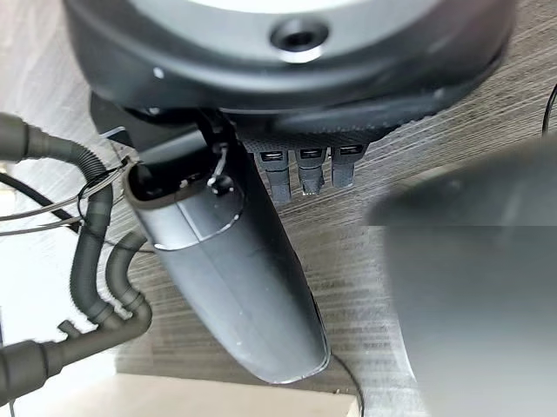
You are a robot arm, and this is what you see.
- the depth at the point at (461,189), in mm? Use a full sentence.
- The z-distance from the camera to the point at (461,189) is 163 mm.
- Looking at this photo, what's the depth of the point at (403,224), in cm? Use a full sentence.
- The camera is separated from the point at (403,224) by 18.4 cm.
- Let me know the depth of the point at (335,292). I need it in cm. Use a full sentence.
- In camera coordinates, the point at (335,292) has a depth of 65.6 cm.
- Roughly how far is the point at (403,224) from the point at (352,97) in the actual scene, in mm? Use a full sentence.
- In the real scene, the point at (403,224) and the point at (352,97) are separated by 154 mm, point to point.
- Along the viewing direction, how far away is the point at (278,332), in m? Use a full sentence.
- The camera sees the point at (278,332) at a depth of 0.080 m.
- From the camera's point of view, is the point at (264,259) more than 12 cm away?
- no
